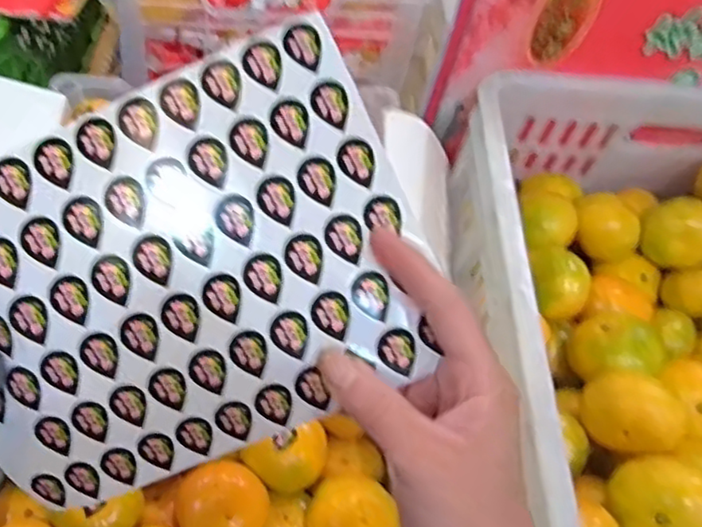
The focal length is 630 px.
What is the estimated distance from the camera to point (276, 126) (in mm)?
283

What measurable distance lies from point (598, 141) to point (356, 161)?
1.715 ft

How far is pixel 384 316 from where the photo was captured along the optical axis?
0.296m

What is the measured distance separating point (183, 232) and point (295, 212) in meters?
0.051

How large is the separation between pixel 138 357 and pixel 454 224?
503mm

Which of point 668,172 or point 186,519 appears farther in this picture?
point 668,172

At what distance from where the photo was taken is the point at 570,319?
646 mm

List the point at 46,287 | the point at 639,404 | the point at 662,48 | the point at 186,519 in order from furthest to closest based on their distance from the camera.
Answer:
the point at 662,48 → the point at 639,404 → the point at 186,519 → the point at 46,287

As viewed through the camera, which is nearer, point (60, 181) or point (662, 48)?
point (60, 181)

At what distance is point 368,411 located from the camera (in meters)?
0.273

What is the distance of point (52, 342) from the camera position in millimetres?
259

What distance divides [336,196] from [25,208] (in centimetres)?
13.8

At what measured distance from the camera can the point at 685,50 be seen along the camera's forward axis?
0.682m

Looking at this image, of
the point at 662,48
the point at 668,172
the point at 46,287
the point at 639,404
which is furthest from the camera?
the point at 668,172

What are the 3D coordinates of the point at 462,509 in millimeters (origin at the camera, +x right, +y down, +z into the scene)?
(41, 98, 260)

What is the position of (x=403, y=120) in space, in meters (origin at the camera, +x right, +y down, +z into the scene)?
(0.046, -0.144, 0.676)

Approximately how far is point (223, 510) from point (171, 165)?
0.292 metres

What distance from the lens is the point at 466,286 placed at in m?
0.663

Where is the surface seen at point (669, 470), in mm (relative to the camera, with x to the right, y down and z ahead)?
(219, 151, 509)

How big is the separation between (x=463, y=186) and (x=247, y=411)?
48.1cm

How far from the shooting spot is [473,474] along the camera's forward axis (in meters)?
0.265

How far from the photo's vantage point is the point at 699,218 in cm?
69.8

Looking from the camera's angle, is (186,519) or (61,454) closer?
(61,454)
